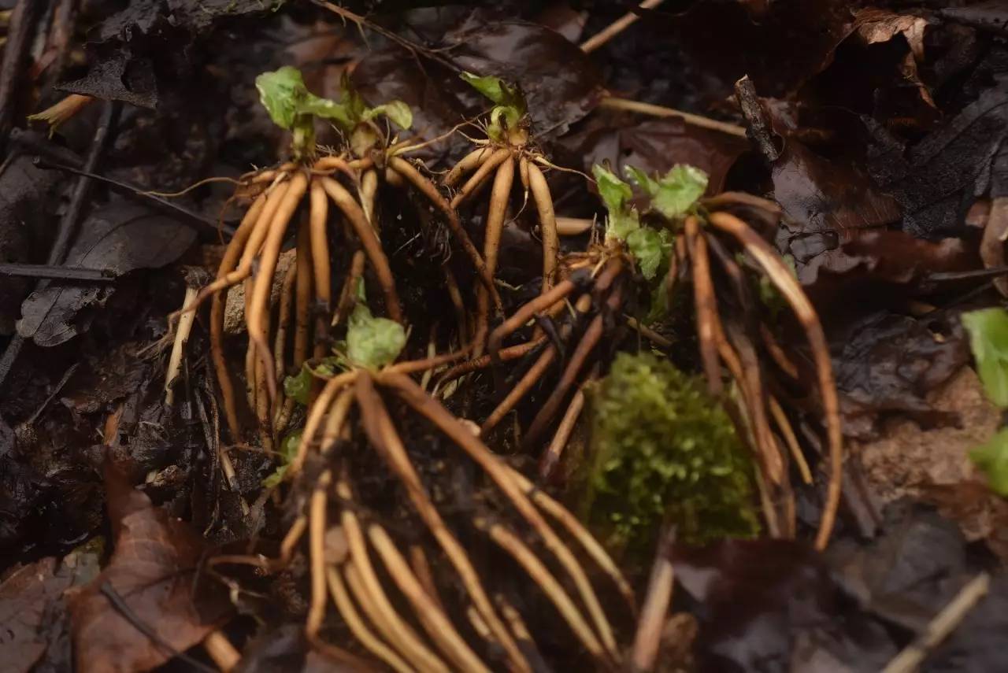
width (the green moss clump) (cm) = 4.5
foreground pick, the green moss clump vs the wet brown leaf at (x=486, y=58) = green moss clump
